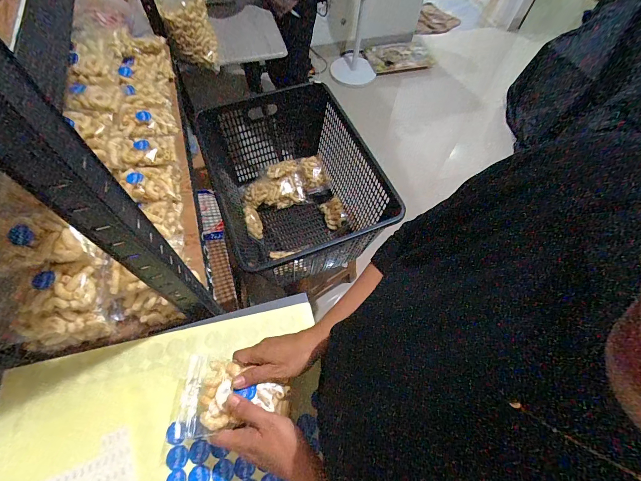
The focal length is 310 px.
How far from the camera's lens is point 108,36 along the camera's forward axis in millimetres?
714

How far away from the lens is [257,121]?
0.987m

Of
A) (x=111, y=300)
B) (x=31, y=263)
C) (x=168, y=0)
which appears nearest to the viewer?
(x=31, y=263)

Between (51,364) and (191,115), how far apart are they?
0.744 metres

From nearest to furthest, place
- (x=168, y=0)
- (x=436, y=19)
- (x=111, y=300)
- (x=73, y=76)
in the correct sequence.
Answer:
1. (x=111, y=300)
2. (x=73, y=76)
3. (x=168, y=0)
4. (x=436, y=19)

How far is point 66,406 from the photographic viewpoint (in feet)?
1.474

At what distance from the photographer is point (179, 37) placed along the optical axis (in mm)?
907

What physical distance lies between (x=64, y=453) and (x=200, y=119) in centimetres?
84.2

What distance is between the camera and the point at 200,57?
0.973 metres

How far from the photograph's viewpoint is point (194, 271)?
57.8 centimetres

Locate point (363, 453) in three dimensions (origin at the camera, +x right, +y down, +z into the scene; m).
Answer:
(0.053, 0.264, 0.386)

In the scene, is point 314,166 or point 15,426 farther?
point 314,166

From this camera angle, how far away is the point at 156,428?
1.449ft

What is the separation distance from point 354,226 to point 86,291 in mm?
718

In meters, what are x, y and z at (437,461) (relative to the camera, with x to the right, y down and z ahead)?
(0.137, 0.258, 0.364)

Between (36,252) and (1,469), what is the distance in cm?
28.9

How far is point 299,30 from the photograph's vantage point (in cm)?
147.7

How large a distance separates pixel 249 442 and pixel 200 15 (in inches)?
41.73

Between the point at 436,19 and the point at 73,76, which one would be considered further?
the point at 436,19

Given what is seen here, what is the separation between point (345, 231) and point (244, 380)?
691mm

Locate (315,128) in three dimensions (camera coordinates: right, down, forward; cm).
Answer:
(-1.6, -37.4, 103.8)

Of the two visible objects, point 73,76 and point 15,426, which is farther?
point 73,76

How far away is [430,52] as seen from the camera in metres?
2.158
